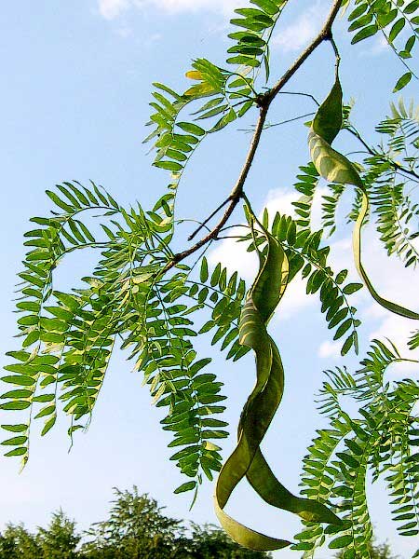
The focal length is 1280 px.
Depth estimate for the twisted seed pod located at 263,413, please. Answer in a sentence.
The camera's distance to the twisted seed pod located at 263,413 comes out to 924 mm.
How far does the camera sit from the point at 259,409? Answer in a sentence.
The distance from the camera to the point at 259,409 is 926 mm.
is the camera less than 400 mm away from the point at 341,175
no
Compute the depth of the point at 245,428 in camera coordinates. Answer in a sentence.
The camera depth at the point at 245,428 is 915 mm.
